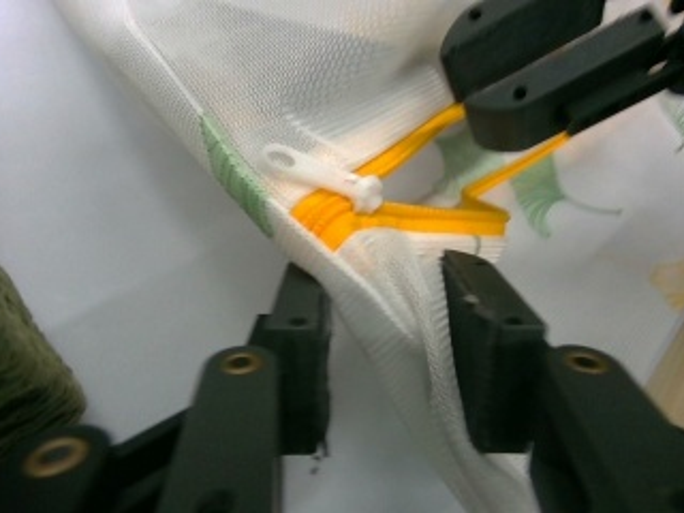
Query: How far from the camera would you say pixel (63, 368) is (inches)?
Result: 3.9 inches
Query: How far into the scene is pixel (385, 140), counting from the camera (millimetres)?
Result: 132 millimetres
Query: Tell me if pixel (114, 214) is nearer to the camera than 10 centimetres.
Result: No
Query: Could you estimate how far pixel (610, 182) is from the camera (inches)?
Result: 9.0 inches
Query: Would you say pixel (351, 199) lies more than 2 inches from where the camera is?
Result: Yes
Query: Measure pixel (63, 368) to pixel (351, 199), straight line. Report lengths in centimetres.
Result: 7.1 centimetres
